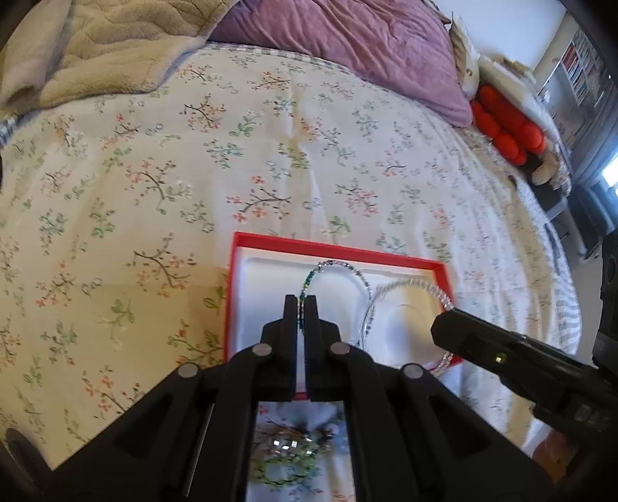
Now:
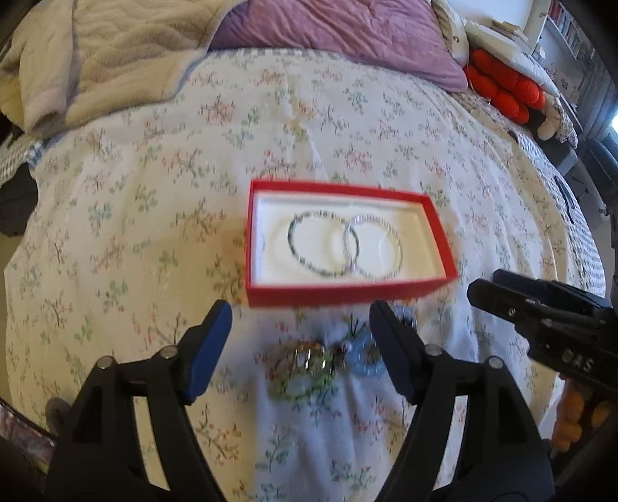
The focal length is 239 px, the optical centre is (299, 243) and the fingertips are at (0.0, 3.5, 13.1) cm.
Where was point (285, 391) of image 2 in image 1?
[264, 476]
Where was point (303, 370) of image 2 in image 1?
[283, 455]
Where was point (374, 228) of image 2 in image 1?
[378, 300]
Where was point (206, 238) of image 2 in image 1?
[170, 292]
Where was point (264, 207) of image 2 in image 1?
[249, 269]
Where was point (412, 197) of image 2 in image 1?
[425, 263]
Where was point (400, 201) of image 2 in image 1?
[411, 267]
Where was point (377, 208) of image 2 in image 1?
[385, 274]
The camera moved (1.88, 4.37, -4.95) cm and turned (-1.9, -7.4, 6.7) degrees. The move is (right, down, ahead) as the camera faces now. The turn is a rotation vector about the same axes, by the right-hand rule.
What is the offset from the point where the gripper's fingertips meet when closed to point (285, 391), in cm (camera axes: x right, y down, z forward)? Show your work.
In image 1: (264, 476)
Lens distortion: too large to triangulate
Estimated depth ≈ 16.2 cm
Right of the camera ≈ -1.1 cm
Down from the camera ≈ 11.7 cm
Offset = (right, down, depth) − fingertips = (-1.1, 11.7, 16.2) − (0.0, 3.5, 13.1) = (-1.1, 8.2, 3.1) cm
Between the fingers? no
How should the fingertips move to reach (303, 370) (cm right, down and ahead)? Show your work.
In image 1: (283, 455)
Lens distortion: too large to triangulate
Estimated depth ≈ 17.4 cm
Right of the camera ≈ 0.3 cm
Down from the camera ≈ 10.3 cm
Offset = (right, down, depth) − fingertips = (0.3, 10.3, 17.4) − (0.0, 3.5, 13.1) = (0.3, 6.8, 4.3) cm
Between the fingers? no
